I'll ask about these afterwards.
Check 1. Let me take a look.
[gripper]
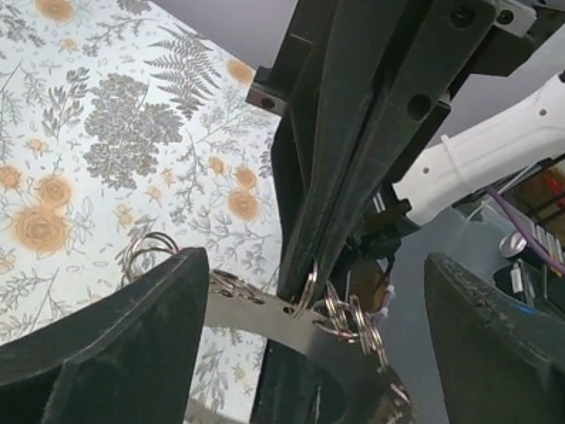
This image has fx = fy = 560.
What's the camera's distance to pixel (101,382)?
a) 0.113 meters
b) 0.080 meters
b
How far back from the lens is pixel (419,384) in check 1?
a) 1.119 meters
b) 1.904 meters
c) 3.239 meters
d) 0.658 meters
d
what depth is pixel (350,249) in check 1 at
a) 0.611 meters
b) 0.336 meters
a
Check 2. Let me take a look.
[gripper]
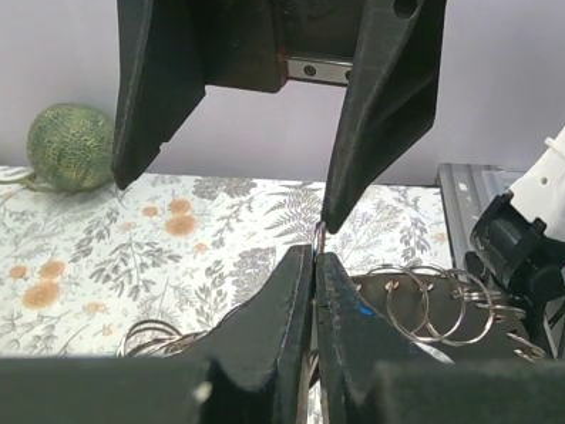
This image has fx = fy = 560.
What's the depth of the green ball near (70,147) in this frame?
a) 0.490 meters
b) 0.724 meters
b
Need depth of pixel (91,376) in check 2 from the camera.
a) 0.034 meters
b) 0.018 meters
a
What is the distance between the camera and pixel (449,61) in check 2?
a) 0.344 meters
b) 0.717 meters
b
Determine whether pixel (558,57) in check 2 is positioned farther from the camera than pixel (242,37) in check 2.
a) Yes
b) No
a
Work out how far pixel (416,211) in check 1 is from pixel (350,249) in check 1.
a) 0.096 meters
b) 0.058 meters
a
